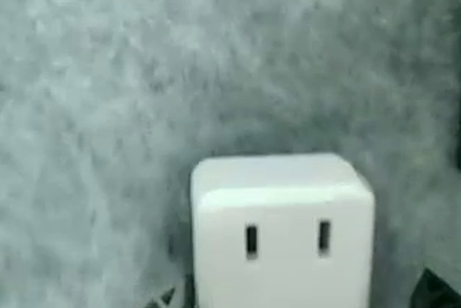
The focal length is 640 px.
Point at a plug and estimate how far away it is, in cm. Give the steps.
Pixel: (281, 221)
Endpoints: (198, 303), (367, 303)
Span in the image = 367 − 198 = 169 px
Real span ≈ 2.8 cm
Distance = focal length × real span / span in the image = 640 × 2.8 / 169 = 10.6 cm
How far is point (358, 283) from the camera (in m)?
0.106
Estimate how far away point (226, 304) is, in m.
0.105
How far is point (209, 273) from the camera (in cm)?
10.3
